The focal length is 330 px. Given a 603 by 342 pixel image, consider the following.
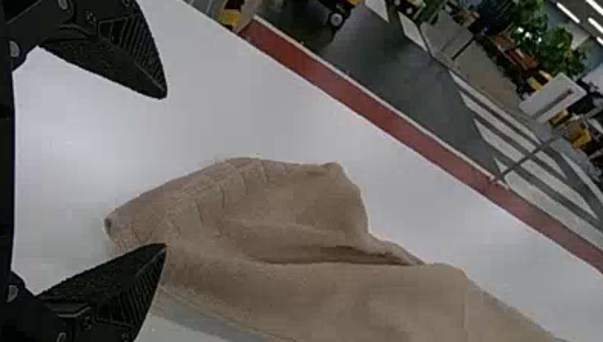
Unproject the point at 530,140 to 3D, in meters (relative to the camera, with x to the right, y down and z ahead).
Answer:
(3.958, -0.533, 5.808)

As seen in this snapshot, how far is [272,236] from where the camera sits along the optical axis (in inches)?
13.08

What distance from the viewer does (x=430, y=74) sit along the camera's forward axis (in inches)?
200.69

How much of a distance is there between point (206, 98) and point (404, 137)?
106.01 inches

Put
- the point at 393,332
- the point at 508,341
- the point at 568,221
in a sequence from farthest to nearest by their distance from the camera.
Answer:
the point at 568,221, the point at 508,341, the point at 393,332

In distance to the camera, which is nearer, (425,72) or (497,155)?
(497,155)

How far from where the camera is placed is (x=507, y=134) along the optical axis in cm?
521.9

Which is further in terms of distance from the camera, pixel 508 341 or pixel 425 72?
pixel 425 72

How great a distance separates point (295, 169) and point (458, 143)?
3.634 metres

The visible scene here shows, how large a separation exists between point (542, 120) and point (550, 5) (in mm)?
4617

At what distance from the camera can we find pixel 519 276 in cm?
57.7

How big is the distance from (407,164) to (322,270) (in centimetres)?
36.5

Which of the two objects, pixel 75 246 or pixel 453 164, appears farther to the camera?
pixel 453 164

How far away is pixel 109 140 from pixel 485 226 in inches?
25.08

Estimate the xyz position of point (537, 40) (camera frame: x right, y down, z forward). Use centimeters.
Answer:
(622.8, -344.5, 882.9)

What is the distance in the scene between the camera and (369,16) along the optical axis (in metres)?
5.582

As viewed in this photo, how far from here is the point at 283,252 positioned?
1.083 ft

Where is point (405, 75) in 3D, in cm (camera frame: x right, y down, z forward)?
(134.4, -122.9, 431.0)

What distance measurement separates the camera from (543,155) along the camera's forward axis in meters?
5.464

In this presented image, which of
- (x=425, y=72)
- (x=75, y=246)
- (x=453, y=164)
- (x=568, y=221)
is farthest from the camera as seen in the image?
(x=425, y=72)

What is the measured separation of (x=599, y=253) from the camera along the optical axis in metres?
3.706

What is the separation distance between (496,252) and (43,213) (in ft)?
2.137

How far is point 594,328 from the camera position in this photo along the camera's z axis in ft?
1.975
